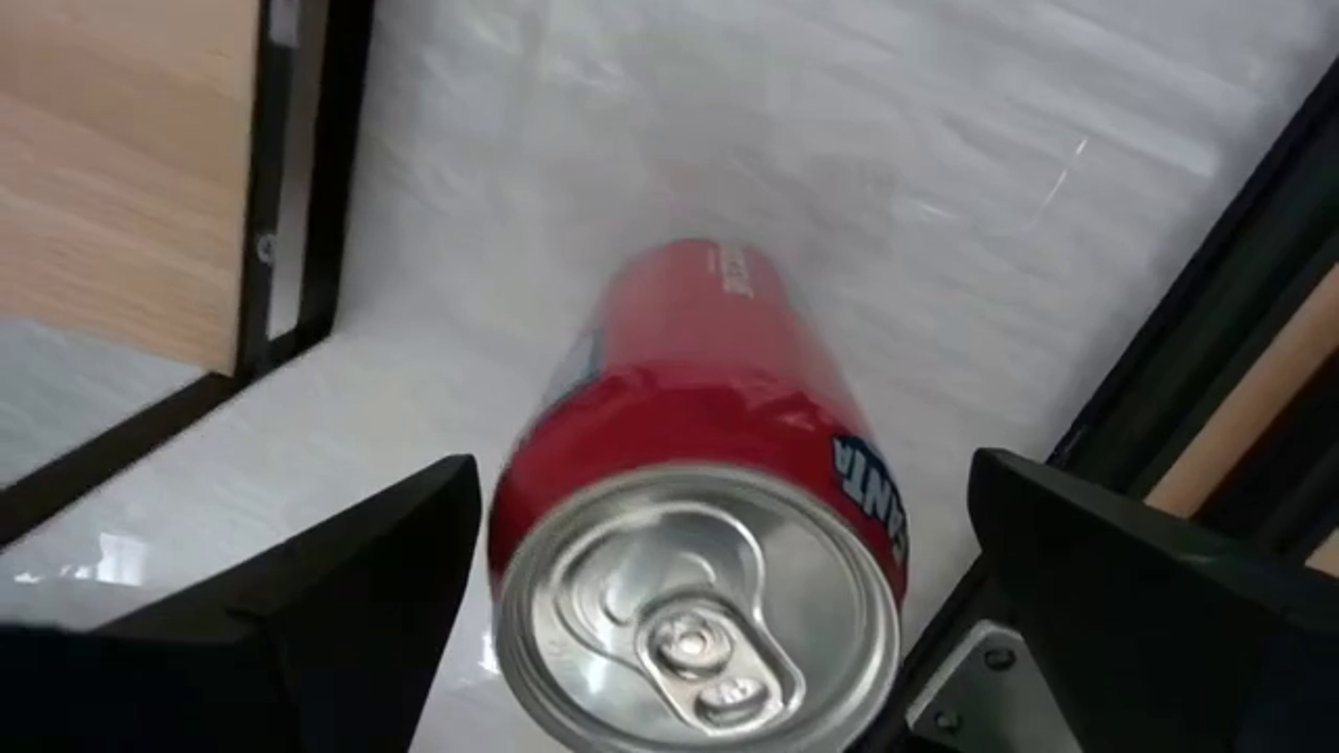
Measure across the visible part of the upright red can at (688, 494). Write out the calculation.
Actual size ≈ 5.7 cm
Endpoints: (494, 494), (898, 494)
Size in the image = 898 - 494 = 404 px
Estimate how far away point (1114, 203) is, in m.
0.179
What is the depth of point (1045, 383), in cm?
19.8
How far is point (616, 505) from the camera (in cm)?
8.4
